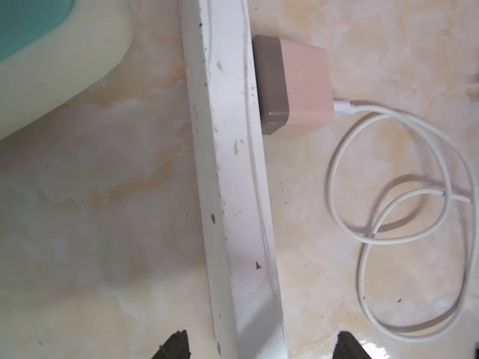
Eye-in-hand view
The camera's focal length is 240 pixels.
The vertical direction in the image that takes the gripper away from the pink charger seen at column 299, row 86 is down.
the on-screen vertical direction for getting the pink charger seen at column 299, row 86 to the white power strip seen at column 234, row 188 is down
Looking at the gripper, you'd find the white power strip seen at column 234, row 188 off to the left in this shot.
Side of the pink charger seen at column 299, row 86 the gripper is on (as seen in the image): left
